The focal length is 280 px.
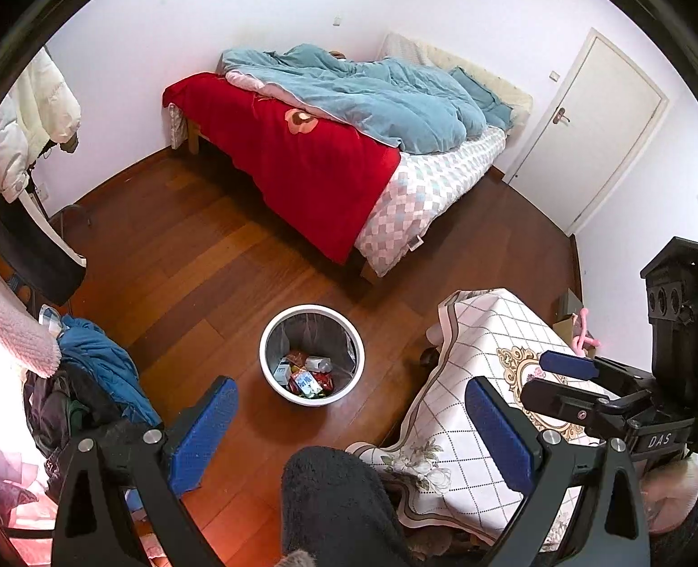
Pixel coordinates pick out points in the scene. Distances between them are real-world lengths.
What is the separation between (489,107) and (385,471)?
2536 millimetres

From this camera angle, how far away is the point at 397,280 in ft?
3.813

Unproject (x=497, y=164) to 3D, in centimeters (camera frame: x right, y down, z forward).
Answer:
(143.6, -117.2, 223.7)

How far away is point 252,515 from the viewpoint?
0.538 metres

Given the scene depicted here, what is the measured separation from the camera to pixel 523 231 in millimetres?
1812

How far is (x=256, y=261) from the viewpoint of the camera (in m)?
1.038

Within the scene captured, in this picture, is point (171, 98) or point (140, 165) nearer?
point (171, 98)

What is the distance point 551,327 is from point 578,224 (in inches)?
60.48

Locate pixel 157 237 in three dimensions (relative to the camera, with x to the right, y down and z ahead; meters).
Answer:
(-0.828, -0.210, 0.978)

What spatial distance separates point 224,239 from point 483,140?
1.524 m

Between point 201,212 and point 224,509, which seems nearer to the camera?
point 224,509

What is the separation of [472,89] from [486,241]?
1.393m

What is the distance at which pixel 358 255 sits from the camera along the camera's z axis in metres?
1.175

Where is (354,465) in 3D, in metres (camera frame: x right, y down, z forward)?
(0.007, 0.264, 0.340)

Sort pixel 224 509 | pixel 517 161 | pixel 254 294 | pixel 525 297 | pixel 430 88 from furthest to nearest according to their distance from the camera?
pixel 517 161 > pixel 430 88 > pixel 525 297 > pixel 254 294 > pixel 224 509

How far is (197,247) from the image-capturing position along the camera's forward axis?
1.004 metres

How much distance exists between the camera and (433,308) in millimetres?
1127

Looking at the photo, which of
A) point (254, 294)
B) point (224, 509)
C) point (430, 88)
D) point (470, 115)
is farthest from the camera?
point (430, 88)

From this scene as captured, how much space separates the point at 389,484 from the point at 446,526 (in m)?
0.148

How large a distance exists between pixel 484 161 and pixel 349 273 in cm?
91.0

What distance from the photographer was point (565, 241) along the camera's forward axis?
6.704 feet

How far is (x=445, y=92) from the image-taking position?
4.976 ft

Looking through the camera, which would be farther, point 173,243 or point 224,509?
point 173,243
